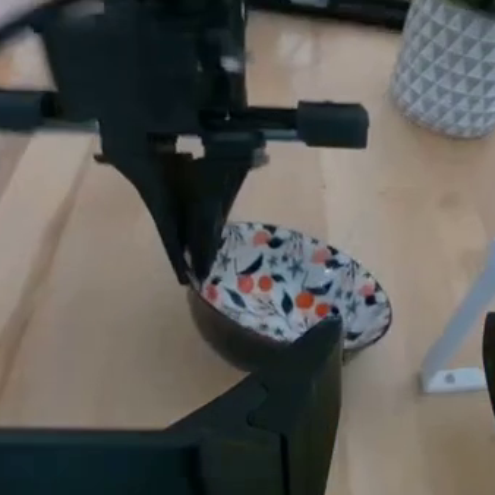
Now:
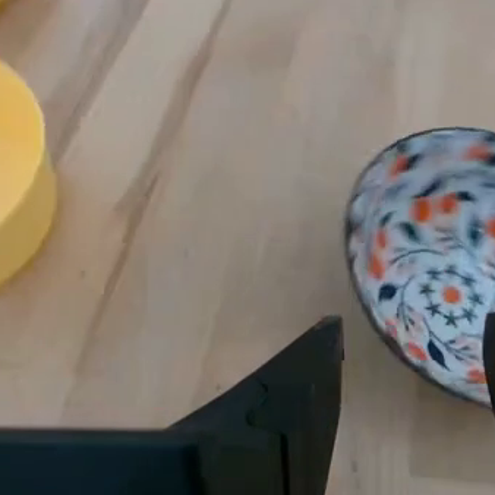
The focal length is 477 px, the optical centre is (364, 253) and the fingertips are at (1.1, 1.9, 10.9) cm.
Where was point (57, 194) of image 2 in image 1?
out of view
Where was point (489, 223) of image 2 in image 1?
[296, 297]
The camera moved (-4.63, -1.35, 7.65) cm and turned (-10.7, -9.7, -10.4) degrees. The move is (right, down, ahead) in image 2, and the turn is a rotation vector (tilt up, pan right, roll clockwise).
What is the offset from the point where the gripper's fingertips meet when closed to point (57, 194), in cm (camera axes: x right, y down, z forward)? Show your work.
Match in image 1: out of view, so can't triangulate
Estimated depth ~ 22.5 cm
Right of the camera = (x - centre x) * depth / focal length = (57 - 364) * 22.5 / 477 = -14.5 cm
Down from the camera = (y - centre y) * depth / focal length = (194 - 253) * 22.5 / 477 = -2.8 cm
Offset = (right, down, depth) - fingertips = (-14.5, -2.8, 22.5) - (1.1, 1.9, 10.9) = (-15.6, -4.7, 11.6) cm
Between the fingers? no
